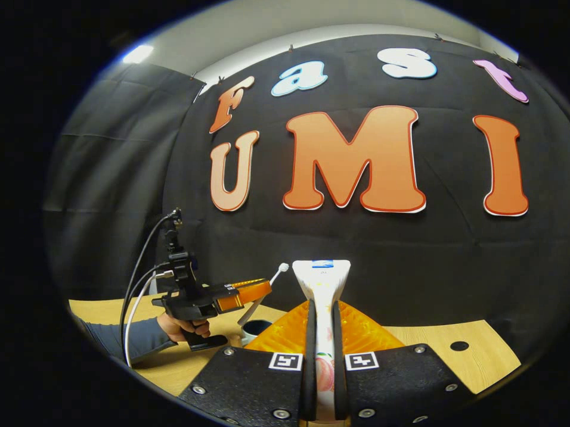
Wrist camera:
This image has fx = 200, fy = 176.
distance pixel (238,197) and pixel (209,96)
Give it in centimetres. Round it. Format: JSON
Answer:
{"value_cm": 81}
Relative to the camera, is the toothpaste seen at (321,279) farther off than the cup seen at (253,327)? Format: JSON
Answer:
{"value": false}
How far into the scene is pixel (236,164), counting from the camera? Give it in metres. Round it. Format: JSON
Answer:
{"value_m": 0.66}
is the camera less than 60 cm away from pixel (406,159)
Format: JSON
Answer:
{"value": true}
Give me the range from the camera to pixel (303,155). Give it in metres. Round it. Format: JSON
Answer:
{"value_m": 0.49}
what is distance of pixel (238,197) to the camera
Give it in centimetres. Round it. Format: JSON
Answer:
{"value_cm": 64}
